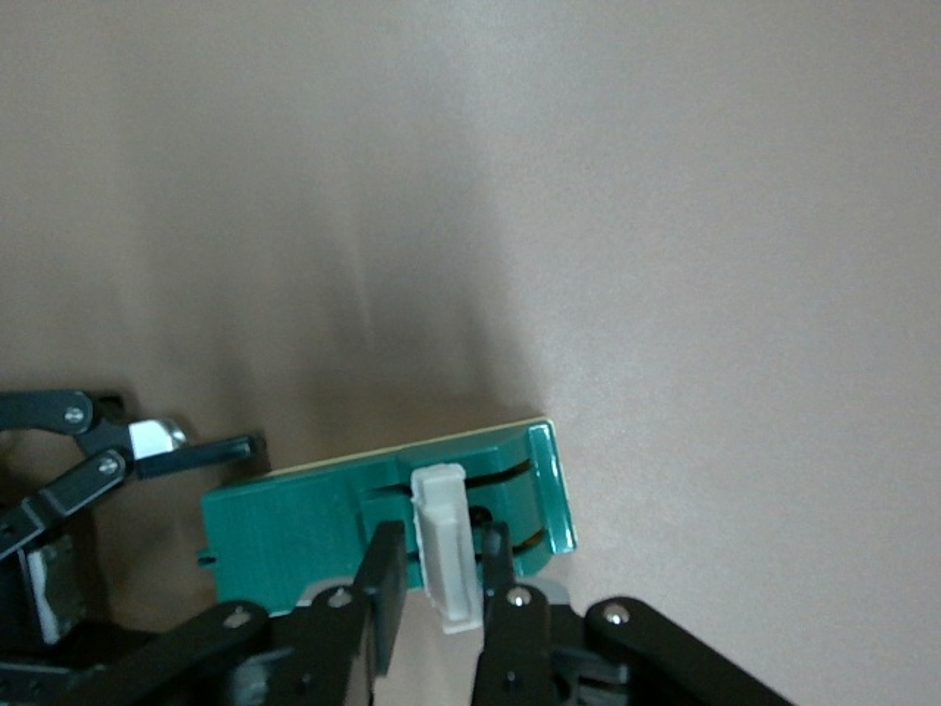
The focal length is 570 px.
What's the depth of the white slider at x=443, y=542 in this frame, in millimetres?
151 mm.
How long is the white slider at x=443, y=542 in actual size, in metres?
0.04 m.
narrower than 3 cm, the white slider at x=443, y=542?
Yes.
